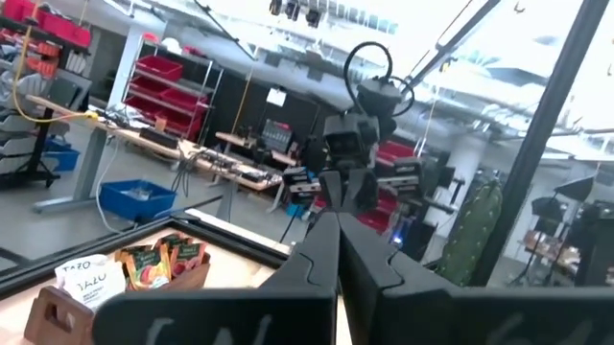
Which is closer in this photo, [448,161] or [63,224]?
[63,224]

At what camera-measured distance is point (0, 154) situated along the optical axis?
7.604 feet

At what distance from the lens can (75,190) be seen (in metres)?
2.889

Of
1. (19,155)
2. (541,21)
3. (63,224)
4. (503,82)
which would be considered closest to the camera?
(63,224)

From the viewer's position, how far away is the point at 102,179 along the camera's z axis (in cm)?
304.4

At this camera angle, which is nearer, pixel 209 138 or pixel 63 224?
pixel 63 224

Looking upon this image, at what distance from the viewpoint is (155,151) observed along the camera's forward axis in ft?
7.154

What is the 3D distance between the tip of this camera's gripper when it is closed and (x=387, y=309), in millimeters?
53

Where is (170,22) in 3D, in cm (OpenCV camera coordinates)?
(-233.0, -256.0, 515.4)

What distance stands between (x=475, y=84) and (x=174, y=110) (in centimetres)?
456.4

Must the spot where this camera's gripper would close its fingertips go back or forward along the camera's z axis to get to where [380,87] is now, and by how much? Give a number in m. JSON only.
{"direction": "forward", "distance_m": 0.317}

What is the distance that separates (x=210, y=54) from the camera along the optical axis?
16.988 feet

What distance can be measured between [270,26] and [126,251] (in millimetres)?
4963

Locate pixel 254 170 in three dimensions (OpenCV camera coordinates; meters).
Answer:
(-0.434, -0.041, 2.467)

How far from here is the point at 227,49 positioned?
5171 mm

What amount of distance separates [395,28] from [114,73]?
4.342 meters

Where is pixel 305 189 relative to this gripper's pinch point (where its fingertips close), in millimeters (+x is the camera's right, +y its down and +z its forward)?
(-16, 1, 327)

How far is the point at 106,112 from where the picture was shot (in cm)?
240.6

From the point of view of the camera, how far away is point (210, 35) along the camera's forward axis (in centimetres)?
517.9

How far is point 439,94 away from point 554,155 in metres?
1.820

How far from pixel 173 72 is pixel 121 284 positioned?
17.495ft

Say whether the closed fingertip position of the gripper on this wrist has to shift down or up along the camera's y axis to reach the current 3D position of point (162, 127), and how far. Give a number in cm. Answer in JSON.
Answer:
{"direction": "up", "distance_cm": 43.3}

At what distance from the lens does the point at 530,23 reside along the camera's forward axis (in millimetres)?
3229

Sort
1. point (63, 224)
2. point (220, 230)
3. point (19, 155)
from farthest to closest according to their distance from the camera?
1. point (19, 155)
2. point (63, 224)
3. point (220, 230)

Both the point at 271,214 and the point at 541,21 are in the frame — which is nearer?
the point at 541,21

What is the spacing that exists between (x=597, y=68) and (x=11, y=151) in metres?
5.555

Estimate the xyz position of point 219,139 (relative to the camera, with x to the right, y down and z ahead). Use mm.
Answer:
(-1450, -577, 4988)
